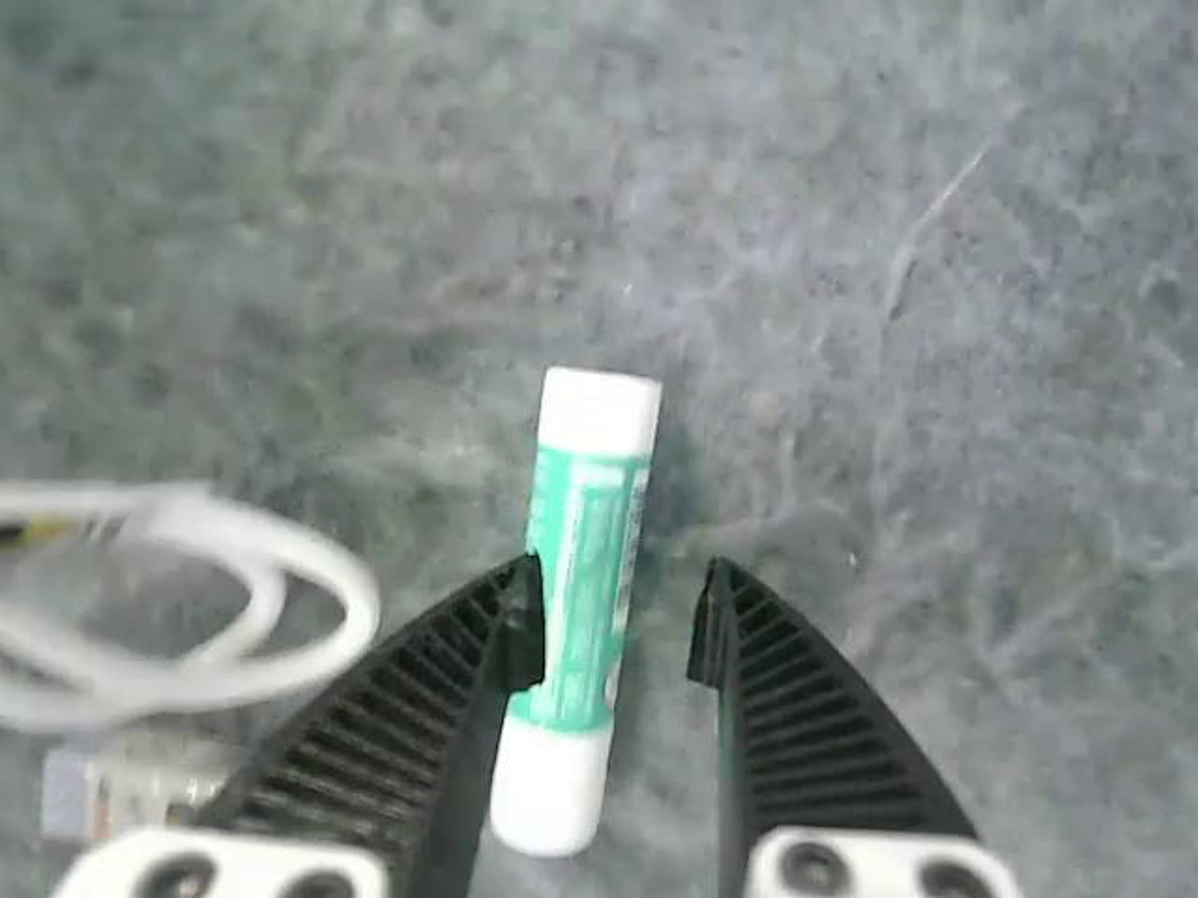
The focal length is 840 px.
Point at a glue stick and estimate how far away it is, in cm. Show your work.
Pixel: (584, 625)
Endpoints: (535, 853), (605, 372)
Size in pixels = √((605 − 535)² + (853 − 372)²) = 486 px
True size ≈ 8.3 cm
Distance from the camera = focal length × true size / size in pixels = 840 × 8.3 / 486 = 14.3 cm
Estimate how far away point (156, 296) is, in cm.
16.4
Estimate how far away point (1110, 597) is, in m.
0.152
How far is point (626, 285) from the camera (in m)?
0.153
